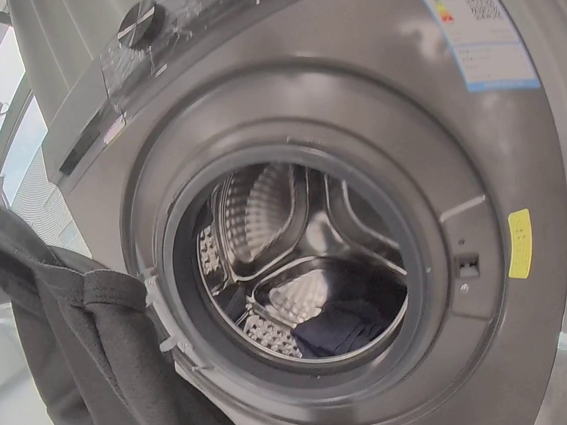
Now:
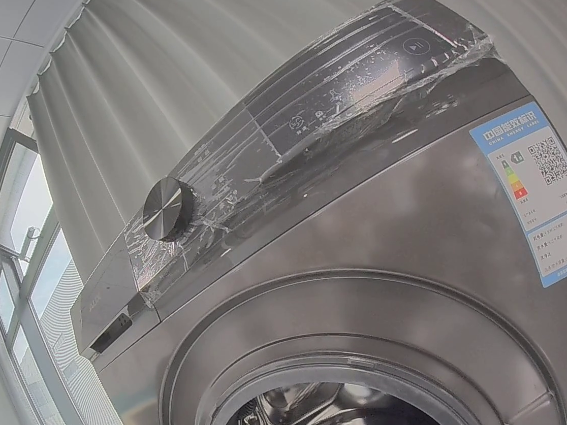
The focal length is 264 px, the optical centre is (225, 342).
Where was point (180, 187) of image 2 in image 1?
[154, 6]
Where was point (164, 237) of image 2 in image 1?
[135, 44]
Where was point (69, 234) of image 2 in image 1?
[42, 99]
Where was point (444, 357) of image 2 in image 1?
[377, 143]
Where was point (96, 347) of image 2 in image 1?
[64, 169]
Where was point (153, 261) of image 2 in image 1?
[124, 69]
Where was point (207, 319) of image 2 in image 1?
[168, 115]
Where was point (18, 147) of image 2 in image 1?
out of view
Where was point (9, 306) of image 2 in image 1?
out of view
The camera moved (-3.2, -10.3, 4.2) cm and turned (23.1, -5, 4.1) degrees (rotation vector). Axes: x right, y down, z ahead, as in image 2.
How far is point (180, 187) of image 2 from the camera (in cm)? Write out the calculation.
In image 1: (154, 6)
Lens distortion: too large to triangulate
Depth by eye ~ 20.1 cm
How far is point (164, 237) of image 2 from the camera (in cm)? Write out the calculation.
In image 1: (135, 44)
Lens distortion: too large to triangulate
Depth by eye ~ 21.8 cm
